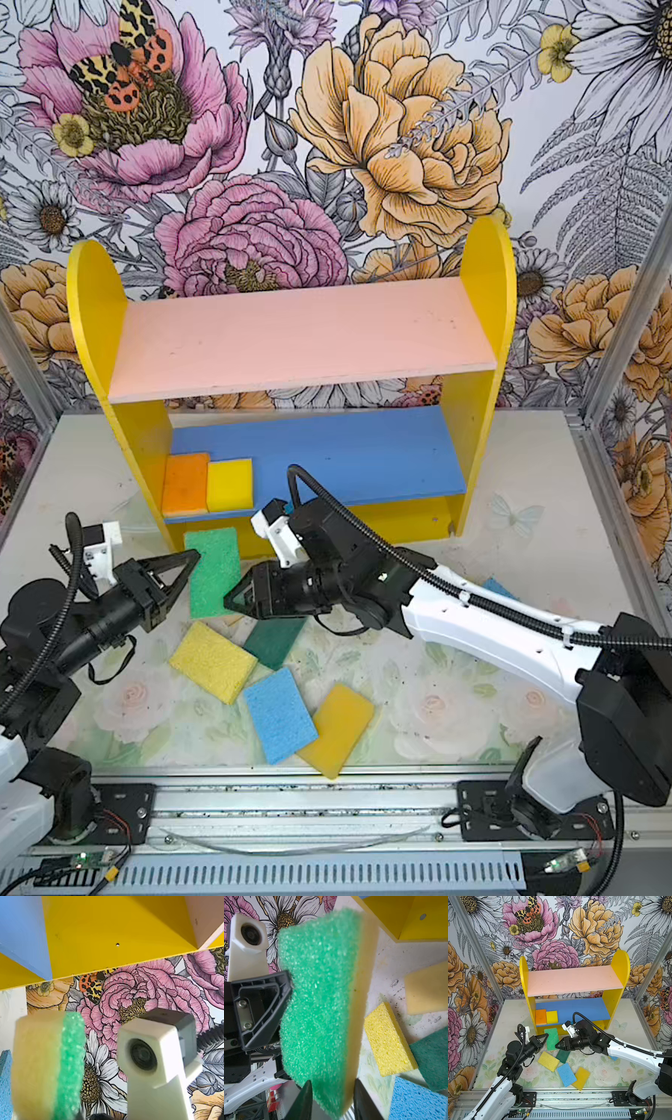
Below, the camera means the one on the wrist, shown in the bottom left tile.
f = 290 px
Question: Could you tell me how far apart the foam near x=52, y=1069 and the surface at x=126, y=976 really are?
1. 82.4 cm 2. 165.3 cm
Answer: 1

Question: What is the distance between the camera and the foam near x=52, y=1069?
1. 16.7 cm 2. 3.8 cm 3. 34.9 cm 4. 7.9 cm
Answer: 4

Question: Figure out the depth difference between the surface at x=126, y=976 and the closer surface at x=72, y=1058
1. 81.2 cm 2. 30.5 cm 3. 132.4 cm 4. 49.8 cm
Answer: 1

